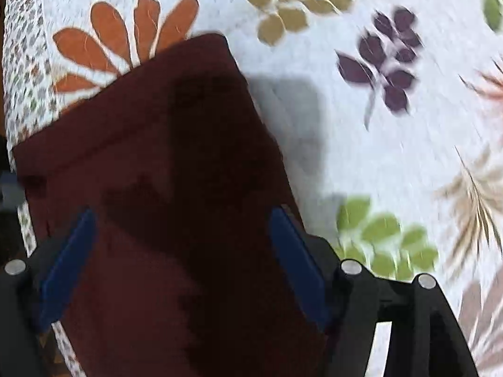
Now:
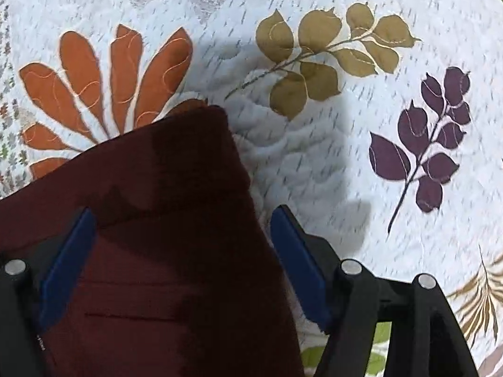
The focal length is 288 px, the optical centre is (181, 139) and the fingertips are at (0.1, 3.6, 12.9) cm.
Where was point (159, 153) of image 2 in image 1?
[176, 69]
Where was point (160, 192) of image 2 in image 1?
[175, 102]
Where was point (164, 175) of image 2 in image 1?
[179, 87]
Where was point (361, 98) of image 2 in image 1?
[326, 30]
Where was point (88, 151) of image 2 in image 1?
[116, 82]
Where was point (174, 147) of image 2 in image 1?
[189, 61]
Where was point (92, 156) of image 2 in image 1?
[119, 85]
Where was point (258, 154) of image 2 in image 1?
[252, 71]
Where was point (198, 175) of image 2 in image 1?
[208, 79]
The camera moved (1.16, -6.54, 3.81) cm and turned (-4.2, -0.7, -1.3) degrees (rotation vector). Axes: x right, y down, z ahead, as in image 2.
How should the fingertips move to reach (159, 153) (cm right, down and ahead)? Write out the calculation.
In image 1: (176, 69)
Lens distortion: small
Without the rotation = (176, 69) rotated by (4.2, 0.7, 1.3) degrees = (181, 46)
Shift in y = 46 - 153 = -107 px
Pixels from centre = 46 - 139 = -93 px
Depth = (focal length * move down - pixels from centre * move ahead) / shift = (288 * (-6.54) - (-93) * 3.81) / (-107) = (-1883.52 - (-354.33)) / (-107) = -1529.19 / (-107) = 14.3 cm
Right of the camera = (x - centre x) * depth / focal length = (159 - 181) * 14.3 / 288 = -1.1 cm
Down from the camera = (y - centre y) * depth / focal length = (153 - 139) * 14.3 / 288 = 0.7 cm
Offset = (right, down, depth) - fingertips = (-1.1, 0.7, 14.3) - (0.1, 3.6, 12.9) = (-1.2, -2.9, 1.4) cm
If I closed now, would that point be between the fingertips? no
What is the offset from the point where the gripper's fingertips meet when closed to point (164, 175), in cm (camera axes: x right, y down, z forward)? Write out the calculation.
In image 1: (179, 87)
Lens distortion: small
Without the rotation = (179, 87) rotated by (4.2, 0.7, 1.3) degrees = (184, 65)
Shift in y = 65 - 175 = -110 px
Pixels from centre = 65 - 139 = -74 px
Depth = (focal length * move down - pixels from centre * move ahead) / shift = (288 * (-6.54) - (-74) * 3.81) / (-110) = (-1883.52 - (-281.94)) / (-110) = -1601.58 / (-110) = 14.6 cm
Right of the camera = (x - centre x) * depth / focal length = (164 - 181) * 14.6 / 288 = -0.9 cm
Down from the camera = (y - centre y) * depth / focal length = (175 - 139) * 14.6 / 288 = 1.8 cm
Offset = (right, down, depth) - fingertips = (-0.9, 1.8, 14.6) - (0.1, 3.6, 12.9) = (-1.0, -1.8, 1.7) cm
If I closed now, would that point be between the fingertips? no
